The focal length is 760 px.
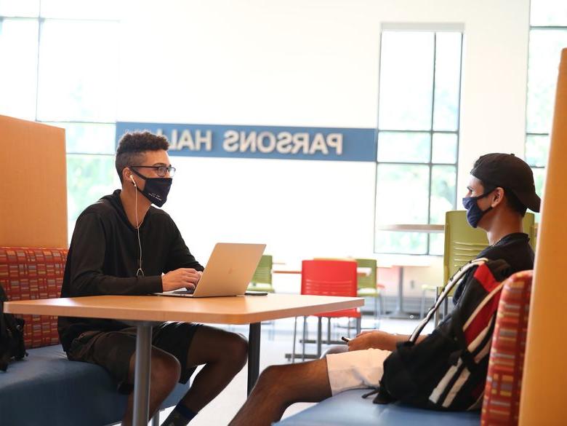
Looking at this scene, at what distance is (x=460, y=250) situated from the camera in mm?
4699

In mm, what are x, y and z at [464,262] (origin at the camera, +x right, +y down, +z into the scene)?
(1117, 305, 4672)

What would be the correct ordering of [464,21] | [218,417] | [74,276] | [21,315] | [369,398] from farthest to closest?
[464,21], [218,417], [21,315], [74,276], [369,398]

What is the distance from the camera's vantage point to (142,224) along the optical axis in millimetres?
3012

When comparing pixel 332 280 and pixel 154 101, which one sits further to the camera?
pixel 154 101

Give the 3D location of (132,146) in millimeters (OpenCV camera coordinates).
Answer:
(-588, -261, 2957)

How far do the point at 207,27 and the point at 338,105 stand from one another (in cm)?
233

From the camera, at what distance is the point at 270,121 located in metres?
11.4

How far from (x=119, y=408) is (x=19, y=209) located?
116 cm

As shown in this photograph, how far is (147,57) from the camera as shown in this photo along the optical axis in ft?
38.2

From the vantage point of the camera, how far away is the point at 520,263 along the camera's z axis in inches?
83.7

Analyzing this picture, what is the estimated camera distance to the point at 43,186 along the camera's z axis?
3.63 meters

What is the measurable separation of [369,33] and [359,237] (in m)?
3.04

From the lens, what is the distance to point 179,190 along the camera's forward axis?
1148cm

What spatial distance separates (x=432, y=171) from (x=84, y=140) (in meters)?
5.36

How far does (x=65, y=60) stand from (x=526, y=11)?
710 cm

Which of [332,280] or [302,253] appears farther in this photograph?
[302,253]

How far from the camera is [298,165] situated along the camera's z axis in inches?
447

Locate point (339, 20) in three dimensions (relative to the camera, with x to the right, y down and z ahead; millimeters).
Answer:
(843, -2873, 11352)

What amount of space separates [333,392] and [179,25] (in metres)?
10.2

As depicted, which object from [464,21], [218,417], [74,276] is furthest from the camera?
[464,21]

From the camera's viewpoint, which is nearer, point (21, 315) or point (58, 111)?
point (21, 315)

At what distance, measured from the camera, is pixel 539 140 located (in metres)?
11.1
